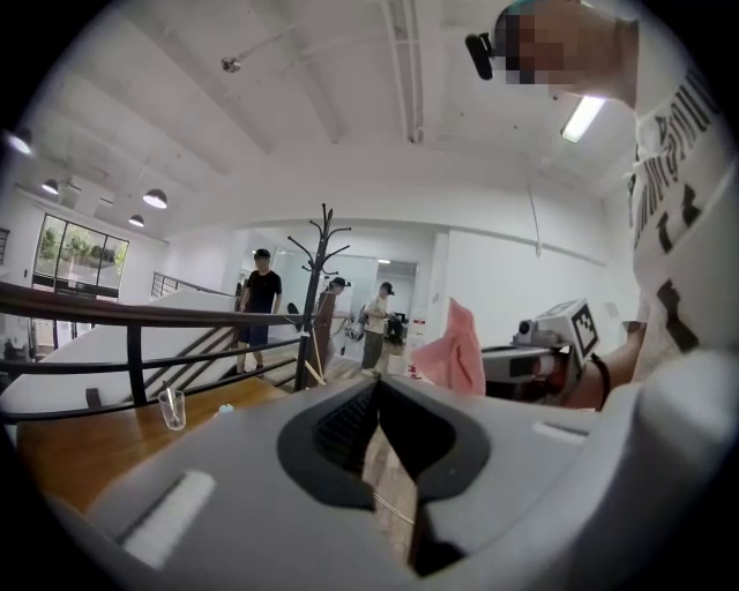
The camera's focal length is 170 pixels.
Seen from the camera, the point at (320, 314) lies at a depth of 6.2 feet.
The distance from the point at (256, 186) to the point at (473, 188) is 11.0 feet.
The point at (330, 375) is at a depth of 9.1 feet.
